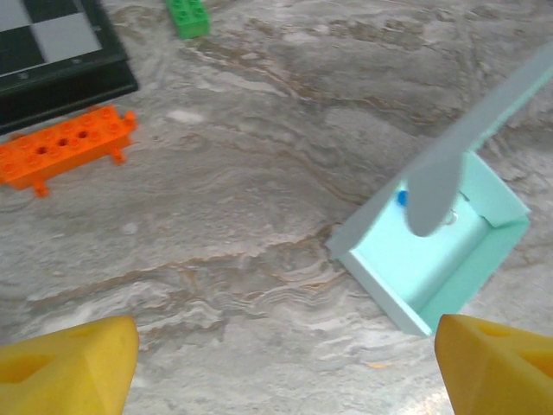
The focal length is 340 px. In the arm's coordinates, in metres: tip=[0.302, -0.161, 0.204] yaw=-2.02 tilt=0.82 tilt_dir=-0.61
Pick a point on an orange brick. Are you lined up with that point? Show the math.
Orange brick: pixel (65, 151)
Spot straight below the gripper: (244, 334)
Offset right in the picture ≈ -0.151 m
Offset up in the picture ≈ 0.136 m
Picture right, in the arm's axes = (cos(yaw), sin(yaw)) = (cos(-2.02), sin(-2.02)) = (-0.434, -0.901)
Picture up, in the arm's axes = (-sin(yaw), cos(yaw)) = (0.901, -0.434)
Move = offset right × picture right + offset up × picture up = -0.151 × (-0.434, -0.901) + 0.136 × (0.901, -0.434) = (0.188, 0.077) m
Goal = tip + move = (0.302, -0.161) + (0.188, 0.077) = (0.490, -0.084) m
Distance to move = √(0.188² + 0.077²) = 0.203 m
Lined up (within 0.02 m)? 0.203 ≥ 0.02, so no
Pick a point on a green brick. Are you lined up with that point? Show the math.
Green brick: pixel (188, 15)
Spot straight below the gripper: (244, 334)
Offset right in the picture ≈ -0.070 m
Offset up in the picture ≈ 0.289 m
Picture right, in the arm's axes = (cos(yaw), sin(yaw)) = (cos(-2.02), sin(-2.02)) = (-0.434, -0.901)
Picture up, in the arm's axes = (-sin(yaw), cos(yaw)) = (0.901, -0.434)
Move = offset right × picture right + offset up × picture up = -0.070 × (-0.434, -0.901) + 0.289 × (0.901, -0.434) = (0.291, -0.062) m
Goal = tip + move = (0.302, -0.161) + (0.291, -0.062) = (0.593, -0.223) m
Distance to move = √(0.291² + (-0.062)²) = 0.298 m
Lined up (within 0.02 m)? 0.298 ≥ 0.02, so no
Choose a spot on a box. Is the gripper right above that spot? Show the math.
Box: pixel (432, 260)
Spot straight below the gripper: (244, 334)
Offset right in the picture ≈ 0.170 m
Offset up in the picture ≈ 0.064 m
Picture right, in the arm's axes = (cos(yaw), sin(yaw)) = (cos(-2.02), sin(-2.02)) = (-0.434, -0.901)
Picture up, in the arm's axes = (-sin(yaw), cos(yaw)) = (0.901, -0.434)
Move = offset right × picture right + offset up × picture up = 0.170 × (-0.434, -0.901) + 0.064 × (0.901, -0.434) = (-0.016, -0.181) m
Goal = tip + move = (0.302, -0.161) + (-0.016, -0.181) = (0.286, -0.342) m
Distance to move = √((-0.016)² + (-0.181)²) = 0.182 m
Lined up (within 0.02 m)? 0.182 ≥ 0.02, so no
